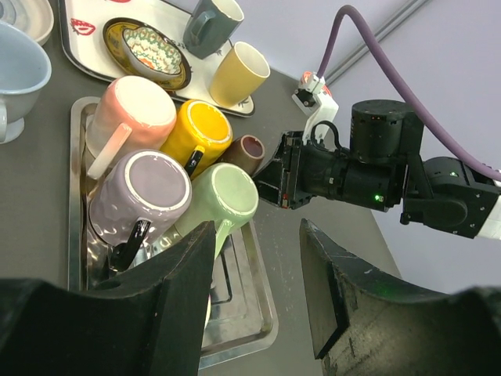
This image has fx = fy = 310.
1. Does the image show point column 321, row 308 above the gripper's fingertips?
Nope.
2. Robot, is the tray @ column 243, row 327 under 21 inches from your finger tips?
yep
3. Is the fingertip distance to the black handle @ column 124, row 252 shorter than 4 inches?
nope
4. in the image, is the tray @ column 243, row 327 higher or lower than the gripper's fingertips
In the image, the tray @ column 243, row 327 appears lower than the gripper's fingertips.
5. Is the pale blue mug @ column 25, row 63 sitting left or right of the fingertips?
Left, I think.
